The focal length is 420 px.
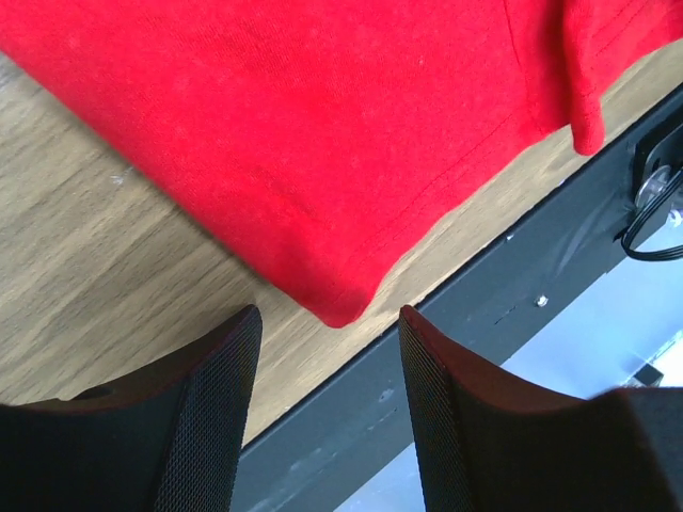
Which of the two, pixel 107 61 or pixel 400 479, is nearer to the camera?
pixel 107 61

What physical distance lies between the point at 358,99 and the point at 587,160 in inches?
6.09

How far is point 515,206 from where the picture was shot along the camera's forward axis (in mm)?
204

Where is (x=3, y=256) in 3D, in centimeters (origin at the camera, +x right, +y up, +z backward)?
(-8.1, 0.1, -9.8)

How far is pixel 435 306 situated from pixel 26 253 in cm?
17.1

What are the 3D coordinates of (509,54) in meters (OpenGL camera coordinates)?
(0.057, 0.071, -0.142)

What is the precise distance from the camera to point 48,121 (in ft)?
0.291

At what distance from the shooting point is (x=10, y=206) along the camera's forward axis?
3.68 inches

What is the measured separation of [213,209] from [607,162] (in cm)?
21.8

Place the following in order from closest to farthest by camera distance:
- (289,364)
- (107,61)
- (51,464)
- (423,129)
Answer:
(51,464)
(107,61)
(423,129)
(289,364)

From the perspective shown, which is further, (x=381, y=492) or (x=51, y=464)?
(x=381, y=492)

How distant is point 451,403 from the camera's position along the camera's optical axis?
0.250 ft

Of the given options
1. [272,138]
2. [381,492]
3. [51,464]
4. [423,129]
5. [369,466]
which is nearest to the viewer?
[51,464]

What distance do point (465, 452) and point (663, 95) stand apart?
0.816ft

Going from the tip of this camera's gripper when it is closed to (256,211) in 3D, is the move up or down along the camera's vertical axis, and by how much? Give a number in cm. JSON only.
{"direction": "up", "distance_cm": 3.4}

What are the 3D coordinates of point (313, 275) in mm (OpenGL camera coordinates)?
(-11, -5, -148)

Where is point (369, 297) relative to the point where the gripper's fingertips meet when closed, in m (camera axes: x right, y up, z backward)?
(0.017, 0.004, -0.022)

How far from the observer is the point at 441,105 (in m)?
0.140

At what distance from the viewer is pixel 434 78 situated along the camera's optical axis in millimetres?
133

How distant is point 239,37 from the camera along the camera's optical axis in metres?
0.098

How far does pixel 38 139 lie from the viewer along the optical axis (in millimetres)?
90

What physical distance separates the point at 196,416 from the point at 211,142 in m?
0.067

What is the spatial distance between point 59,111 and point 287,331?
0.105 m

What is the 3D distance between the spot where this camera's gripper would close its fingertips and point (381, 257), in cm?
3.4

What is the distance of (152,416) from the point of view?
0.222 feet

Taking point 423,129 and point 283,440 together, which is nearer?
point 423,129

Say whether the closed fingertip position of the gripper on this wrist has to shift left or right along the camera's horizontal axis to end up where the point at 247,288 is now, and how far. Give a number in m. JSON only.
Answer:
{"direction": "left", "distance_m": 0.027}
